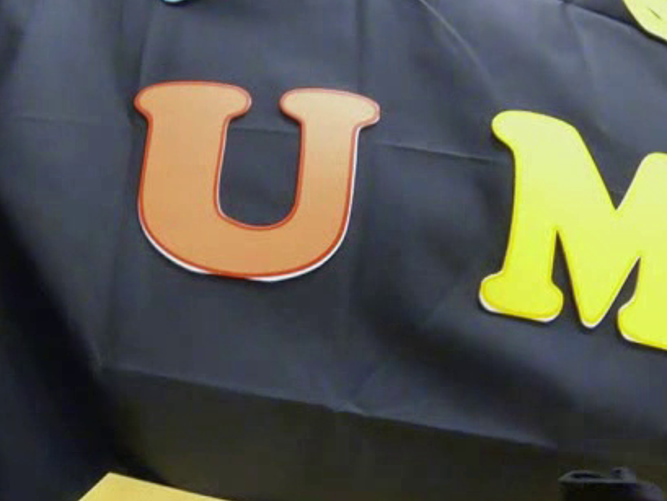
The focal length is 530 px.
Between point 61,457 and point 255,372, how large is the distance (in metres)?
0.353

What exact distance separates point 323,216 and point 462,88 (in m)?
0.284

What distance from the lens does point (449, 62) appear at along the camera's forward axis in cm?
67.7

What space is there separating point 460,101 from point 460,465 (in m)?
0.526

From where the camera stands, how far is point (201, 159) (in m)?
0.665

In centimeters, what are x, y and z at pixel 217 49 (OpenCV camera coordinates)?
(-13.6, -33.2, 69.1)

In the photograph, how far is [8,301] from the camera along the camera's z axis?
0.628 metres

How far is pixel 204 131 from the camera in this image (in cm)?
67.0

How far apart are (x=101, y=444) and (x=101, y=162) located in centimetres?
46.3

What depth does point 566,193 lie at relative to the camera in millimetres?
646

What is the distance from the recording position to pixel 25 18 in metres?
0.639

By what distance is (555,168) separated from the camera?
64.9 cm

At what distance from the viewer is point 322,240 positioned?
64.8 cm

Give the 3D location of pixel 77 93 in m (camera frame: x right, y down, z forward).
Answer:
(-0.334, -0.275, 0.660)

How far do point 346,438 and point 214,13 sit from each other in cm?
69.1

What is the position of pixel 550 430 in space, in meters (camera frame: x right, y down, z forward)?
(0.299, 0.233, 0.611)

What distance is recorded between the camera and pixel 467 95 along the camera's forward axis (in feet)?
2.196

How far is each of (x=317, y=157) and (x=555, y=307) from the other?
0.362m
